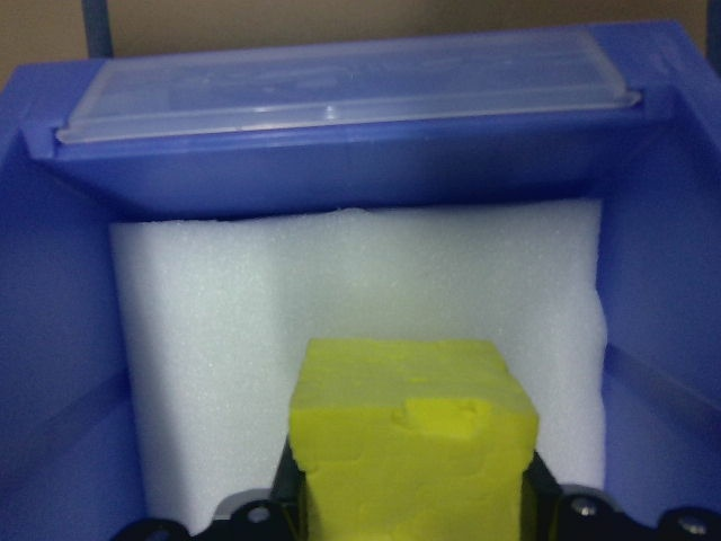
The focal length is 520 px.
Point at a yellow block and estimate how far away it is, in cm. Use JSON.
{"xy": [414, 433], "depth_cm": 12.6}
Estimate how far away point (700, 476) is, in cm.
13.9
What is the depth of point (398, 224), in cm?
18.0
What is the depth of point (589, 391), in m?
0.187
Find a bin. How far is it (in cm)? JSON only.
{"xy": [614, 123], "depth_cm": 14.0}
